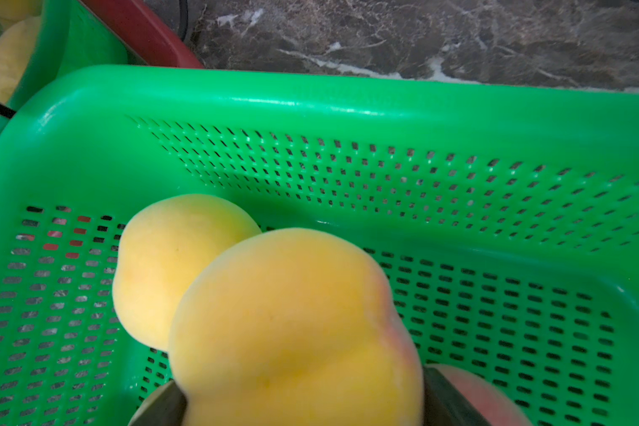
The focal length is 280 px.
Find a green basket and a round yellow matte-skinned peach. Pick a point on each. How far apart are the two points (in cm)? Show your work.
Green basket: at (526, 205), depth ≈ 12.0 cm
Round yellow matte-skinned peach: at (274, 364), depth ≈ 6.7 cm
Gap in the image plane ≈ 10.8 cm
Depth gap = 12.0 - 6.7 = 5.3 cm
Total distance = sqrt(gap in the image plane^2 + depth gap^2) = sqrt(10.8^2 + 5.3^2) = 12.0 cm
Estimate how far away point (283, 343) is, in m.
0.07
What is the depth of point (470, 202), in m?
0.13
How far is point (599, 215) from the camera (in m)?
0.11
